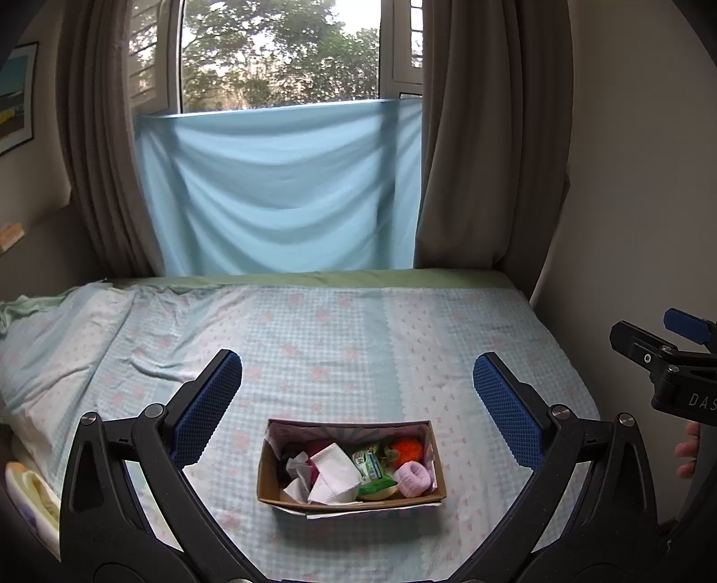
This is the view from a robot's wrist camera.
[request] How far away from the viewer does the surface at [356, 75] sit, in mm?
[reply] It's roughly 853 mm from the lens.
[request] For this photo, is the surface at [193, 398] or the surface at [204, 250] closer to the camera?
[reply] The nearer one is the surface at [193, 398].
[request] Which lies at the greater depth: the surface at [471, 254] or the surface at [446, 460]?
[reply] That's the surface at [471, 254].
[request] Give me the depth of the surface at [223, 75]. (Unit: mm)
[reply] The surface at [223, 75] sits about 789 mm away.
